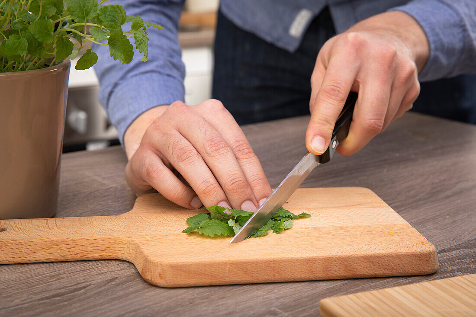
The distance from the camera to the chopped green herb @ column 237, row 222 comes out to 62 centimeters.
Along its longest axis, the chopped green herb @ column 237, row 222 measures 11 centimeters.
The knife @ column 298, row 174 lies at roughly 64 centimeters from the camera.
